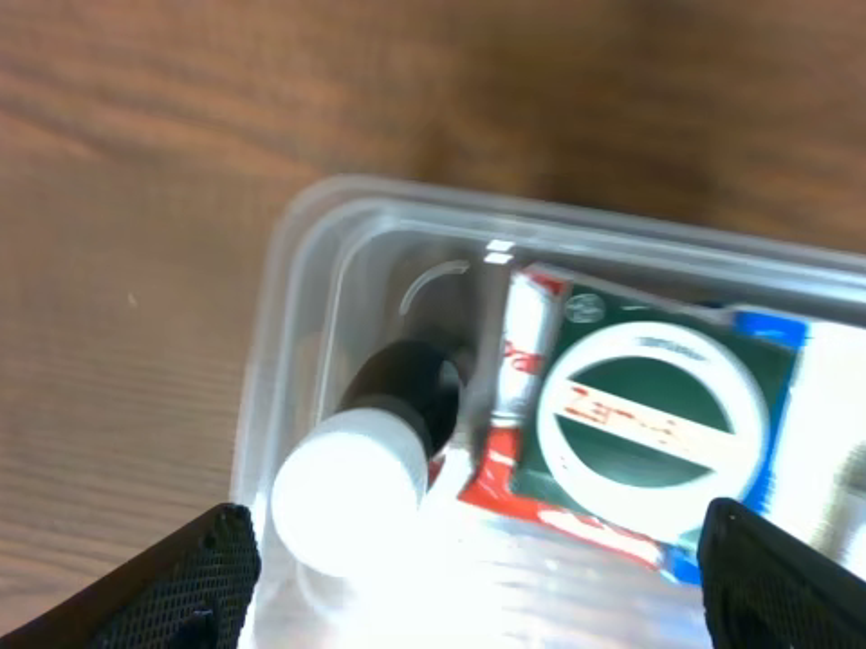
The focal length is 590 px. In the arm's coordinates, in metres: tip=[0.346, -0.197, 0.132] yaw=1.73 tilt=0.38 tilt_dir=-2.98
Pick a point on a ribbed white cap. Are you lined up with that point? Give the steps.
Ribbed white cap: at (352, 476)
Spot straight below the gripper: (458, 385)
Offset right in the picture ≈ -0.020 m
Offset up in the picture ≈ 0.000 m
Picture right, in the arm's axes = (cos(yaw), sin(yaw)) = (cos(1.73), sin(1.73)) = (-0.159, 0.987)
Picture up, in the arm's axes = (-sin(yaw), cos(yaw)) = (-0.987, -0.159)
Move = offset right × picture right + offset up × picture up = -0.020 × (-0.159, 0.987) + 0.000 × (-0.987, -0.159) = (0.003, -0.020) m
Target = tip + move = (0.346, -0.197) + (0.003, -0.020) = (0.349, -0.217) m
Length of the move = √(0.003² + (-0.020)²) = 0.02022 m
Lined up (within 0.02 m)? 0.02022 ≥ 0.02, so no
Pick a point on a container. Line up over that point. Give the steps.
Container: at (504, 586)
Spot straight below the gripper: (458, 385)
Offset right in the picture ≈ 0.020 m
Offset up in the picture ≈ -0.084 m
Picture right, in the arm's axes = (cos(yaw), sin(yaw)) = (cos(1.73), sin(1.73)) = (-0.159, 0.987)
Picture up, in the arm's axes = (-sin(yaw), cos(yaw)) = (-0.987, -0.159)
Move = offset right × picture right + offset up × picture up = 0.020 × (-0.159, 0.987) + (-0.084) × (-0.987, -0.159) = (0.080, 0.033) m
Target = tip + move = (0.346, -0.197) + (0.080, 0.033) = (0.426, -0.164) m
Length of the move = √(0.080² + 0.033²) = 0.087 m
Already lined up (within 0.02 m)? 0.087 ≥ 0.02, so no
